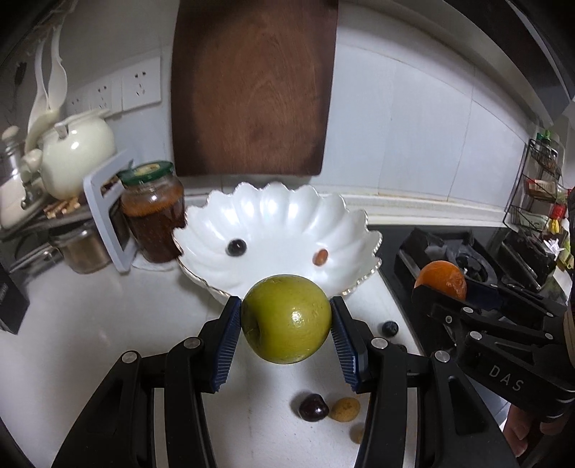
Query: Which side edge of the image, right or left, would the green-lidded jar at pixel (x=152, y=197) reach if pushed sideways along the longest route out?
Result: right
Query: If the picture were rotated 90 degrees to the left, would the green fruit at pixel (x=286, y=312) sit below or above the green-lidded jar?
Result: above
